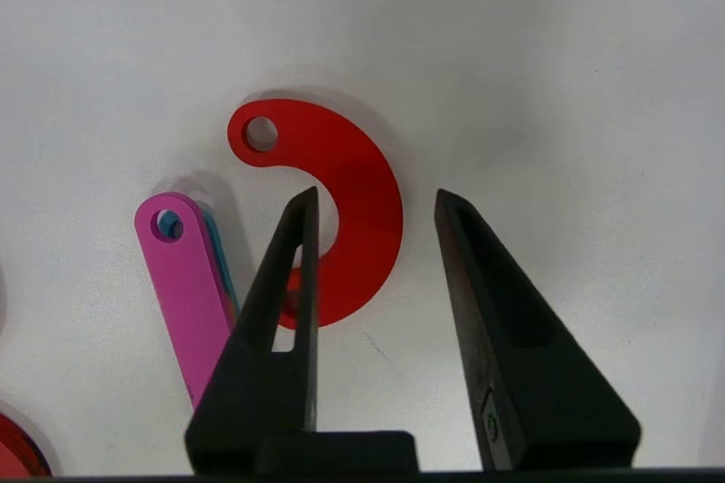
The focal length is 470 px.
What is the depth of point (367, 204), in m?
0.130
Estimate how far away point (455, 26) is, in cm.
12.2
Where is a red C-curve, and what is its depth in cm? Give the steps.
Location: (350, 212)
Edges: (281, 99), (378, 290)
Size in pixels = sqrt((378 - 281)**2 + (290 - 99)**2) = 214 px
Actual size ~ 6.0 cm
Depth = focal length * actual size / size in pixels = 470 * 6.0 / 214 = 13.2 cm
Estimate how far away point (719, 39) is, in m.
0.117
